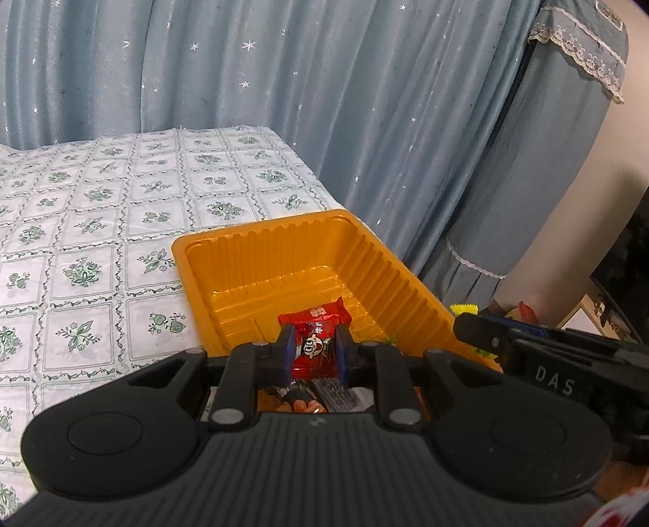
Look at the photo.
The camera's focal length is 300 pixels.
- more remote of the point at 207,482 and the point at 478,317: The point at 478,317.
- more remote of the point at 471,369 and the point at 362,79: The point at 362,79.
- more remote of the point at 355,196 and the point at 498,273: The point at 498,273.
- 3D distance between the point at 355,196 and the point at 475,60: 725 mm.
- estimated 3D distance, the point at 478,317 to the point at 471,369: 101 mm.
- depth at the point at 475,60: 842 mm.
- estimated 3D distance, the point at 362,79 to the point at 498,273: 1017 mm.
